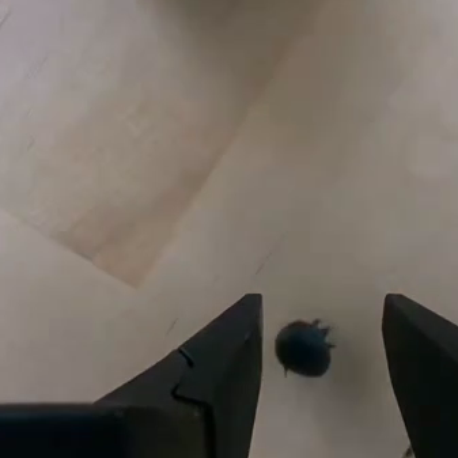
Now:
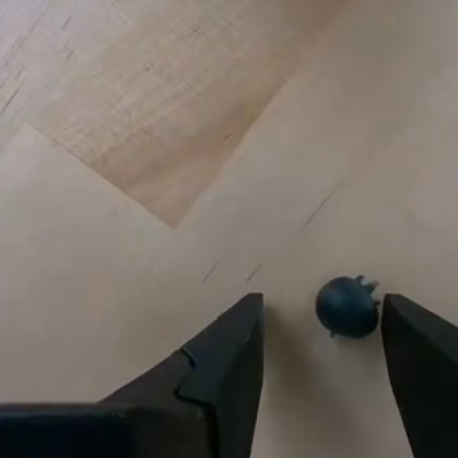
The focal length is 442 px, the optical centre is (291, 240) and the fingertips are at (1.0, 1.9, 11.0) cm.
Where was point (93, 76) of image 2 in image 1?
[52, 161]
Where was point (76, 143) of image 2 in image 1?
[43, 220]
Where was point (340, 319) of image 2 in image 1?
[298, 360]
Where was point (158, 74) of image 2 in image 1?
[110, 153]
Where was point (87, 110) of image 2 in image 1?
[50, 191]
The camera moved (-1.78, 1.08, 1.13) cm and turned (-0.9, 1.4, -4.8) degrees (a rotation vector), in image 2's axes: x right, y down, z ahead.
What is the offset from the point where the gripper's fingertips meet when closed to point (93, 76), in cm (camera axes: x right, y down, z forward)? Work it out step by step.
Same point in image 1: (52, 161)
Lens distortion: small
Without the rotation = (52, 161) rotated by (0.9, -1.4, 4.8) degrees = (45, 132)
Shift in y = 132 - 76 = 56 px
Pixels from centre = 132 - 240 = -108 px
Depth = (focal length · move down - pixels from centre · move ahead) / shift = (442 · 1.08 - (-108) · 1.13) / 56 = (477.36 - (-122.04)) / 56 = 599.4 / 56 = 10.7 cm
Right of the camera = (x - centre x) · depth / focal length = (93 - 291) · 10.7 / 442 = -4.8 cm
Down from the camera = (y - centre y) · depth / focal length = (76 - 240) · 10.7 / 442 = -4.0 cm
Offset = (right, down, depth) - fingertips = (-4.8, -4.0, 10.7) - (1.0, 1.9, 11.0) = (-5.8, -5.9, -0.3) cm
Between the fingers? no
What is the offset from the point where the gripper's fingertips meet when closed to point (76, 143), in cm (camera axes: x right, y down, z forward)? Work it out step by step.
Same point in image 1: (43, 220)
Lens distortion: small
Without the rotation = (43, 220) rotated by (0.9, -1.4, 4.8) degrees = (31, 191)
Shift in y = 191 - 143 = 48 px
Pixels from centre = 191 - 240 = -49 px
Depth = (focal length · move down - pixels from centre · move ahead) / shift = (442 · 1.08 - (-49) · 1.13) / 48 = (477.36 - (-55.37)) / 48 = 532.73 / 48 = 11.1 cm
Right of the camera = (x - centre x) · depth / focal length = (76 - 291) · 11.1 / 442 = -5.4 cm
Down from the camera = (y - centre y) · depth / focal length = (143 - 240) · 11.1 / 442 = -2.4 cm
Offset = (right, down, depth) - fingertips = (-5.4, -2.4, 11.1) - (1.0, 1.9, 11.0) = (-6.4, -4.3, 0.1) cm
Between the fingers? no
